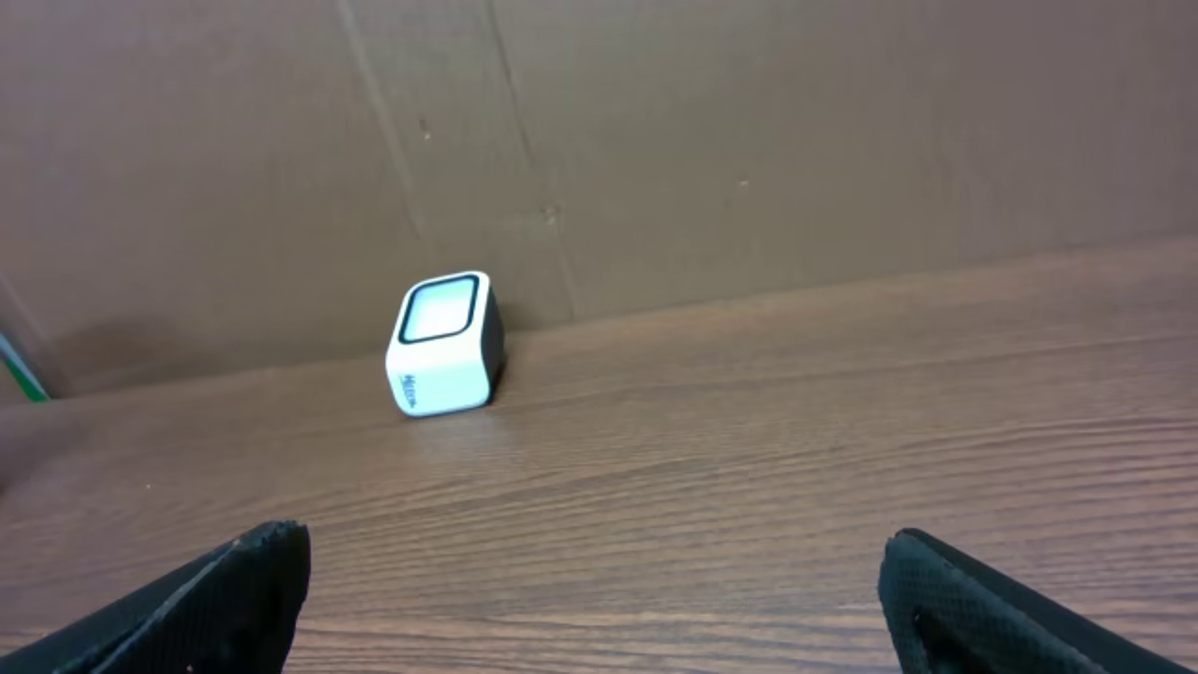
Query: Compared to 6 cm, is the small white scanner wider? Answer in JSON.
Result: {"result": true}
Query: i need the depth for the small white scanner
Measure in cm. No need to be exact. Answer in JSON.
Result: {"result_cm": 53}
